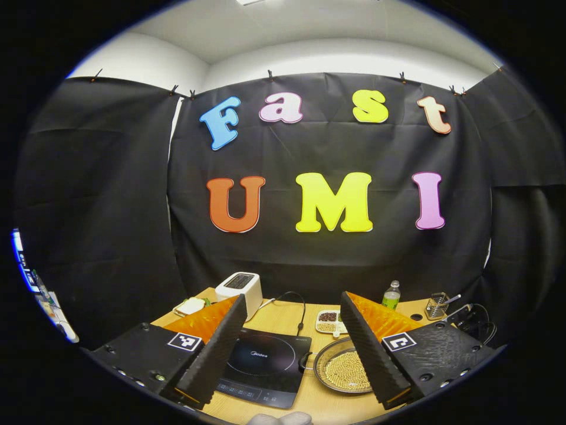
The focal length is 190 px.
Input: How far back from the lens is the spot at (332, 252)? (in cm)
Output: 76.7cm
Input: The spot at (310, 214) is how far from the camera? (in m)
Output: 0.808m
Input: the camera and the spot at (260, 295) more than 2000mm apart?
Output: nope
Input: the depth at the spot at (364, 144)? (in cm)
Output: 74.7cm
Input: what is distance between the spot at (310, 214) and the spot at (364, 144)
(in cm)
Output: 44.1cm
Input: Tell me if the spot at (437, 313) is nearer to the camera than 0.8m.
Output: yep
